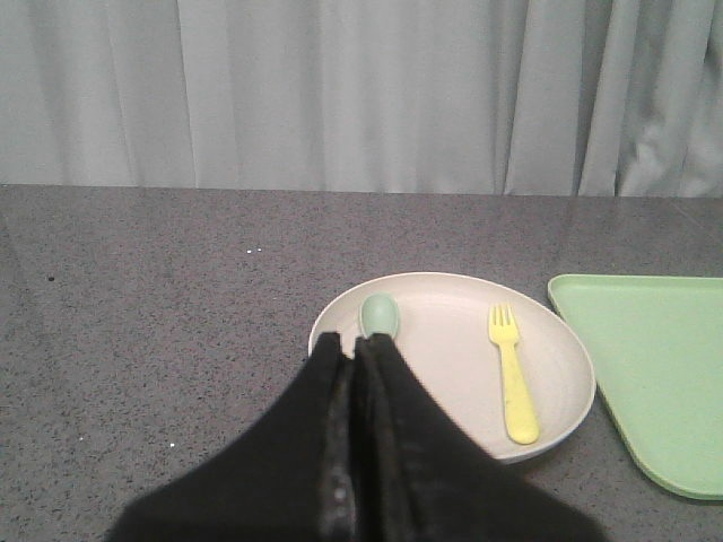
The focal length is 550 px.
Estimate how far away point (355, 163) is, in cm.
78.3
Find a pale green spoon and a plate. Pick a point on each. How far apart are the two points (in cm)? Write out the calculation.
Pale green spoon: at (381, 315), depth: about 49.8 cm
Plate: at (452, 374), depth: about 46.2 cm
Offset in the image plane: about 7.3 cm
Depth offset = 49.8 - 46.2 = 3.6 cm
Straight-line distance = sqrt(offset in the image plane^2 + depth offset^2) = sqrt(7.3^2 + 3.6^2) = 8.1 cm
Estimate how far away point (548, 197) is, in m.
0.802
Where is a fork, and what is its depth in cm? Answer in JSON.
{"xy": [511, 378], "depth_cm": 44.1}
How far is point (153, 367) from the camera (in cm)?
46.5
